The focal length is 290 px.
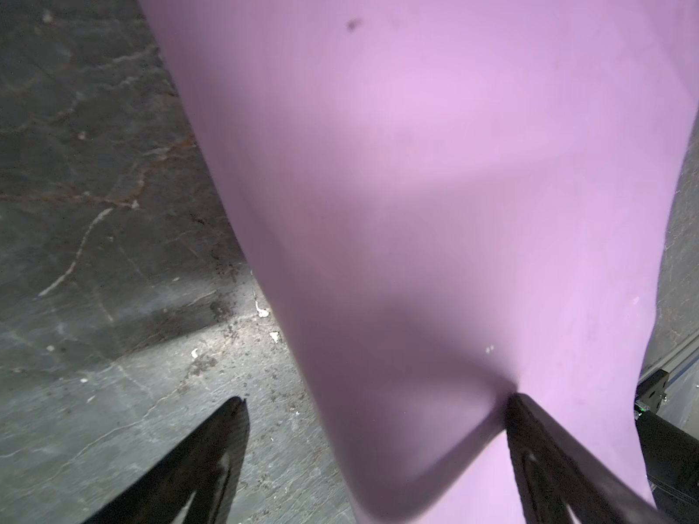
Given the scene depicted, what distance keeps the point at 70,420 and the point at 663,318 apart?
53.8cm

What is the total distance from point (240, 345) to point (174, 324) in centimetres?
2.6

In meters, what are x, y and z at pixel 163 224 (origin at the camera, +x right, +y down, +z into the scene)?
(-0.064, -0.012, 0.108)

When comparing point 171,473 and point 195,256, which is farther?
point 195,256

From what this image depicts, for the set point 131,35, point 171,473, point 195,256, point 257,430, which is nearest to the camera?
point 171,473

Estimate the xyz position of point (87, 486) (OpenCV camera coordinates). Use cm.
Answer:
(-9.8, 7.9, 12.5)

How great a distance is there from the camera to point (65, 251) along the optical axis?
0.100m

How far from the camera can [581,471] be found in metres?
0.060

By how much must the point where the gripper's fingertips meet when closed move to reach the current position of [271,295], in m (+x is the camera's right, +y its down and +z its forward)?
(-0.041, -0.034, 0.034)

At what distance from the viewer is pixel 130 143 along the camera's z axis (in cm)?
9.8

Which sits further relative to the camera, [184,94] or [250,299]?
[250,299]

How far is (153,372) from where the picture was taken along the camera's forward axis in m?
0.121

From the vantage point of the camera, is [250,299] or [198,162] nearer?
[198,162]

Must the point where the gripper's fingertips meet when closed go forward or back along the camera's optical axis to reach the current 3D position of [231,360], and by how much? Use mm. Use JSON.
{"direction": "forward", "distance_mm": 36}

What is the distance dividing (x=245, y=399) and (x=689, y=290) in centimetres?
53.9

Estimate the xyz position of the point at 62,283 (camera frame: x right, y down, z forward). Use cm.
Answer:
(-9.1, 0.6, 10.3)

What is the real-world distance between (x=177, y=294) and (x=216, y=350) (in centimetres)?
2.7

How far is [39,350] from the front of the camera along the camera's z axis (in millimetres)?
106

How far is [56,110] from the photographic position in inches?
3.53

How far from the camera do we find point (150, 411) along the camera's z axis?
12.5 centimetres

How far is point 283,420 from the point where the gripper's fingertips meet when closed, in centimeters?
7.3

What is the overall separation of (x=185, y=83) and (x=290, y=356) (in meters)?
0.108

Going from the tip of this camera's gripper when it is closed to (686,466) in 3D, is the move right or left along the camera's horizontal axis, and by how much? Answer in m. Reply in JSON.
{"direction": "right", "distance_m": 0.345}

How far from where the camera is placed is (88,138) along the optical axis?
9.4cm

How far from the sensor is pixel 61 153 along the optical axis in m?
0.093

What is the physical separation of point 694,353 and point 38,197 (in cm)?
74.1

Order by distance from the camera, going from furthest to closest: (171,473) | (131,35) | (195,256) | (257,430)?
(257,430), (195,256), (131,35), (171,473)
